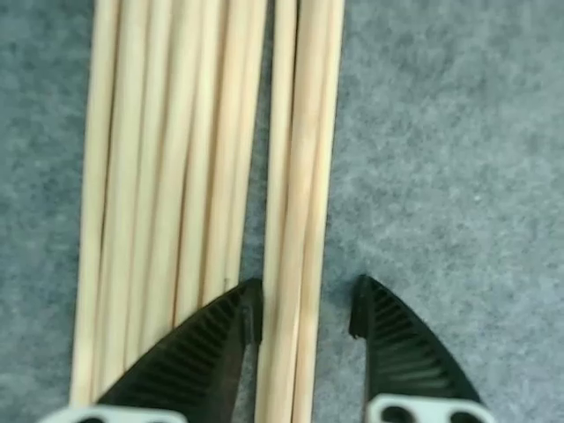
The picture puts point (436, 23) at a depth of 11.3 cm.
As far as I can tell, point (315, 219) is 11.4 cm from the camera.
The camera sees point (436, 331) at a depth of 12.7 cm.
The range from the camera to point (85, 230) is 10.9 cm.
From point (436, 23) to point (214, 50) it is 6.3 cm.
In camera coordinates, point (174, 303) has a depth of 11.7 cm.
